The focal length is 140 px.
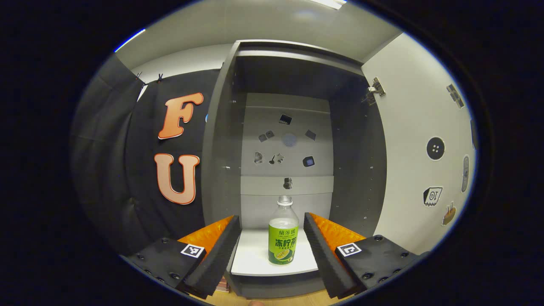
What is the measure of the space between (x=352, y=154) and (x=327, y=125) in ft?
0.634

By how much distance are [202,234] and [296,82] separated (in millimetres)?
502

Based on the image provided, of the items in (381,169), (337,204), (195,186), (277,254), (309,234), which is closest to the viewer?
(309,234)

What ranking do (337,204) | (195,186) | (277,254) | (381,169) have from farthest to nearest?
(195,186), (337,204), (381,169), (277,254)

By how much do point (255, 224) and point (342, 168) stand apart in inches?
15.77

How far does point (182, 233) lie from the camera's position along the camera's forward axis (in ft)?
1.800

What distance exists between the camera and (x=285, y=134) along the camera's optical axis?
0.504 meters

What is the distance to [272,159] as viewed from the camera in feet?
1.599

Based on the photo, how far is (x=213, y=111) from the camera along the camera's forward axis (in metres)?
0.187

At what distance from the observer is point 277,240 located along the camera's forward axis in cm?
21.5

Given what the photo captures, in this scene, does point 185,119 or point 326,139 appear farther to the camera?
point 185,119

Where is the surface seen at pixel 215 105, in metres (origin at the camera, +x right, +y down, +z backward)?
(-0.087, -0.087, -0.188)

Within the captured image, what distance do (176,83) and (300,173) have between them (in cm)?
110.8

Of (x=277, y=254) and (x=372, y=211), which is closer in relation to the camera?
(x=277, y=254)

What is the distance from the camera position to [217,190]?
206 millimetres

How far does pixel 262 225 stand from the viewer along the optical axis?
44.9cm

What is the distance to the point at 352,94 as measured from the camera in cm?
36.3

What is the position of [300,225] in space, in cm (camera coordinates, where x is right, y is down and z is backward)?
(11.8, 31.8, -45.8)

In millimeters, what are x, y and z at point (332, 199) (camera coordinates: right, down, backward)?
(248, 206, -483)

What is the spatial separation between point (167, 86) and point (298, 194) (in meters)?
1.231

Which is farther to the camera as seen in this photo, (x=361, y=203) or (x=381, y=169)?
(x=361, y=203)

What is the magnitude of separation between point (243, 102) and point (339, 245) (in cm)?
50.1

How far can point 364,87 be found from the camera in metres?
0.293
